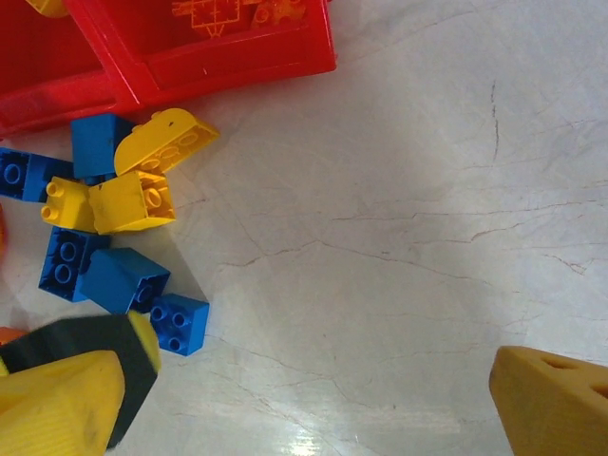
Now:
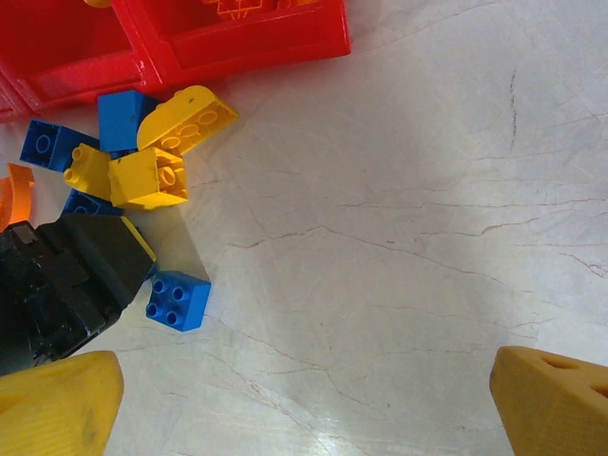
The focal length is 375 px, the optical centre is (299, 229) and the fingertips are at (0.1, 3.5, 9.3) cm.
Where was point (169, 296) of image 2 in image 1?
[170, 322]
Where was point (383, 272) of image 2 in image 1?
[380, 282]
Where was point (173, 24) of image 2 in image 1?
[144, 39]
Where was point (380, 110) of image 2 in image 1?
[367, 122]
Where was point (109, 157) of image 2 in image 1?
[87, 184]
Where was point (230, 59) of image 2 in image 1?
[211, 79]
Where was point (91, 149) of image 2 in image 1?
[67, 182]
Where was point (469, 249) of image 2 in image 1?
[461, 255]
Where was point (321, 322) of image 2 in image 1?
[324, 334]
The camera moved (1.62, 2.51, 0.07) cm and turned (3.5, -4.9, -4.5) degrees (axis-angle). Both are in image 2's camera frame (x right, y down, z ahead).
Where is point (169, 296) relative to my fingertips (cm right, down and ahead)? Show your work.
Same point in image 1: (170, 322)
Lens distortion: small
Corrected for the turn = (170, 322) rotated by (-3.5, 4.9, 4.5) degrees = (195, 335)
Shift in y = 335 - 296 = 39 px
Pixels from centre = 335 - 229 = 106 px
Depth = (focal length · move down - pixels from centre · move ahead) / shift = (375 · 2.51 - 106 · 0.07) / 39 = (941.25 - 7.42) / 39 = 933.83 / 39 = 23.9 cm
Right of the camera = (x - centre x) · depth / focal length = (169 - 299) · 23.9 / 375 = -8.3 cm
Down from the camera = (y - centre y) · depth / focal length = (296 - 229) · 23.9 / 375 = 4.3 cm
From the fingertips = (right, down, depth) - fingertips = (-8.3, 4.3, 23.9) - (0.1, 3.5, 9.3) = (-8.4, 0.8, 14.6) cm
Would closing now pinch that exact spot? no
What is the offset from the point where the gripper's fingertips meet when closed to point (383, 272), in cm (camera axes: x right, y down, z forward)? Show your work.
Same point in image 1: (380, 282)
Lens distortion: small
Corrected for the turn = (380, 282) rotated by (-3.5, 4.9, 4.5) degrees = (410, 315)
Shift in y = 315 - 272 = 43 px
Pixels from centre = 315 - 229 = 86 px
Depth = (focal length · move down - pixels from centre · move ahead) / shift = (375 · 2.51 - 86 · 0.07) / 43 = (941.25 - 6.02) / 43 = 935.23 / 43 = 21.7 cm
Right of the camera = (x - centre x) · depth / focal length = (383 - 299) · 21.7 / 375 = 4.9 cm
Down from the camera = (y - centre y) · depth / focal length = (272 - 229) · 21.7 / 375 = 2.5 cm
From the fingertips = (right, down, depth) - fingertips = (4.9, 2.5, 21.7) - (0.1, 3.5, 9.3) = (4.8, -1.0, 12.4) cm
Would closing now pinch that exact spot? no
